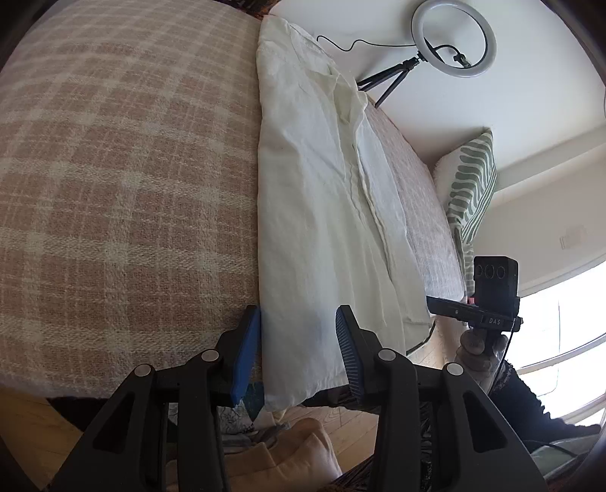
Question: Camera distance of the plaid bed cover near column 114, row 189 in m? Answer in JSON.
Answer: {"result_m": 0.089}

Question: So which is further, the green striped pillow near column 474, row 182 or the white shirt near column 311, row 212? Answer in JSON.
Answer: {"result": "green striped pillow"}

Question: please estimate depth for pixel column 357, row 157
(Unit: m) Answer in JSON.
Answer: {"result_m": 0.248}

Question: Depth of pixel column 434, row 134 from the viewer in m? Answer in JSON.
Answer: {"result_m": 0.765}

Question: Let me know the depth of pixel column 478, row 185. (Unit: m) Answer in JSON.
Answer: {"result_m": 0.795}

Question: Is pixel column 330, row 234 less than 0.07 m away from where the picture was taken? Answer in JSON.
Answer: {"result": false}

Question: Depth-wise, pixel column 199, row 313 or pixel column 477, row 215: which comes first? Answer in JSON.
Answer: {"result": "pixel column 199, row 313"}

